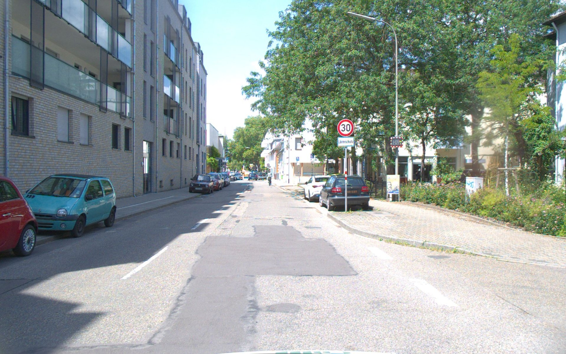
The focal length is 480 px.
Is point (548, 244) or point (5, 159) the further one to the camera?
point (5, 159)

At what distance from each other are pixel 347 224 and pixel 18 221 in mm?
8513

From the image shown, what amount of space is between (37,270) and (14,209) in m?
1.46

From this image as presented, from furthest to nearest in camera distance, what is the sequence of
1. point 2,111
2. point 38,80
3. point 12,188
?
1. point 38,80
2. point 2,111
3. point 12,188

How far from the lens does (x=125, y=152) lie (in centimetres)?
2587

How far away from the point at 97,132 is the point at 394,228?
49.0 ft

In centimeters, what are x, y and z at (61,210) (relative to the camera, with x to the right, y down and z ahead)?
(-543, 83, 1143)

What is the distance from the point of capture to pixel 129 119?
2654 centimetres

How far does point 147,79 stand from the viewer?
30.9m

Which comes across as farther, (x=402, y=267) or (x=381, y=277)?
(x=402, y=267)

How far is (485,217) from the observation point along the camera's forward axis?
48.9 ft

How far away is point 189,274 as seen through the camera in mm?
7332

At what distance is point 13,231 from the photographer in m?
8.47

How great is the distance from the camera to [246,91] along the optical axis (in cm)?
3613

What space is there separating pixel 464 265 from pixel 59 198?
9.38 metres

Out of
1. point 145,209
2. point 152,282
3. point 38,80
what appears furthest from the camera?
point 145,209

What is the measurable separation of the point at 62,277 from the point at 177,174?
33.8 meters

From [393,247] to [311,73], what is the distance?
74.3ft

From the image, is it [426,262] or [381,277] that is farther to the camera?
[426,262]

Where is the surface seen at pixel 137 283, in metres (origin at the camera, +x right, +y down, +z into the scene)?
(-2.13, 1.47, 6.74)

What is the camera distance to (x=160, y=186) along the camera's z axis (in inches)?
1348

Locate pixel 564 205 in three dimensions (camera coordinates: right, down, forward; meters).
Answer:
(7.27, 0.79, 12.51)

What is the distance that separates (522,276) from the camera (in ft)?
24.0
